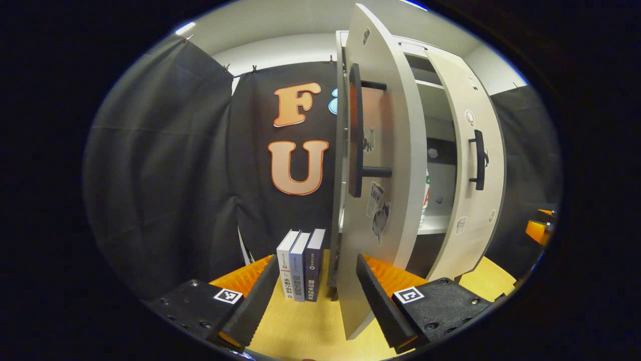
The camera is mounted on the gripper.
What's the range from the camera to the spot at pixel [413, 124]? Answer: 9.6 cm.
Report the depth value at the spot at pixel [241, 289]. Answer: 7.4 cm.
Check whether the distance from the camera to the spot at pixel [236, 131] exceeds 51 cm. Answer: Yes.
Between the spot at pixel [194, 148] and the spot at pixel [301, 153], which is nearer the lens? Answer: The spot at pixel [194, 148].
